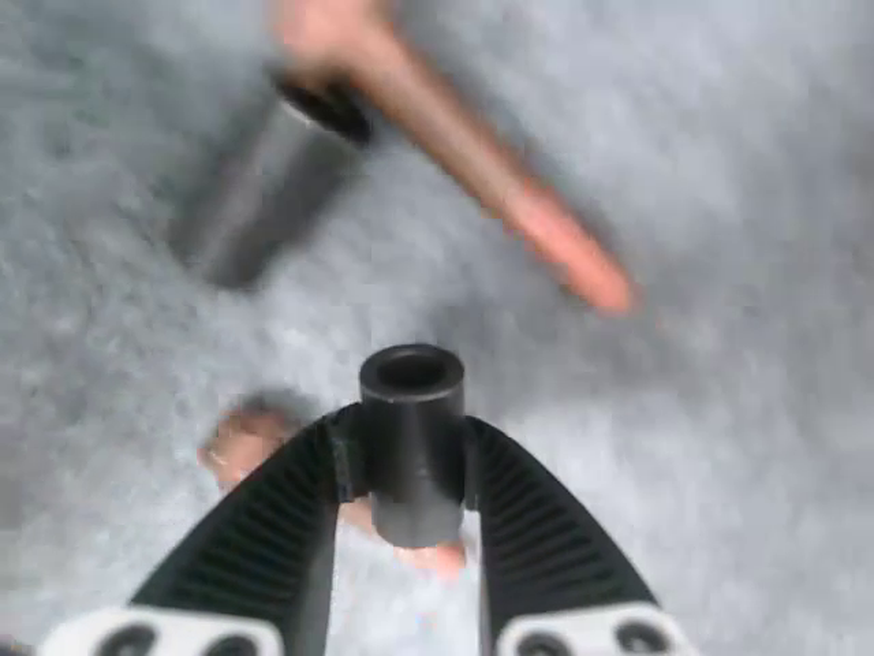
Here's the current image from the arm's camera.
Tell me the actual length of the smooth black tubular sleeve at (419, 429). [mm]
close to 40 mm

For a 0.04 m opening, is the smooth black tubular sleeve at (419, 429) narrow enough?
Yes.

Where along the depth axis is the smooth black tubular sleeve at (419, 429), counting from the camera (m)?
Roughly 0.11 m.

